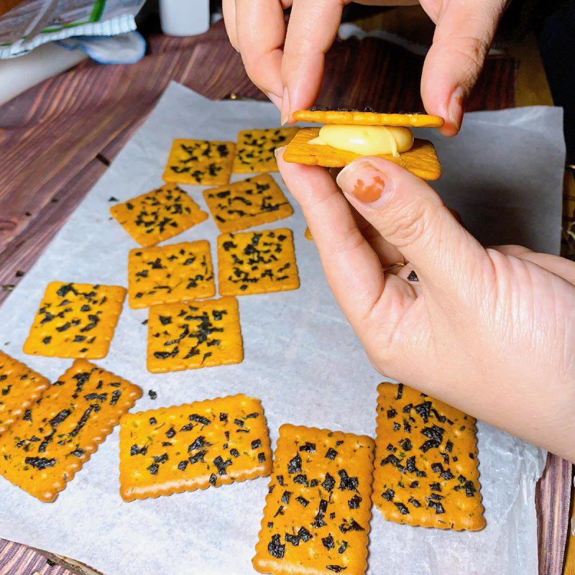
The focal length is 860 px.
- wondering how long the cracker near (342, 158) is
Answer in cm. A rough figure will do.
- The longest measurement of the cracker near (342, 158) is around 6 cm.
- Give me a length estimate for the cheese filling near (366, 139). Answer in cm. A rough figure will do.
- The physical length of the cheese filling near (366, 139) comes to roughly 4 cm.
- What distance is the cracker near (342, 158) from the camera at? Answer in cm. A rough figure will do.
- In this image, the depth of the cracker near (342, 158) is roughly 35 cm.
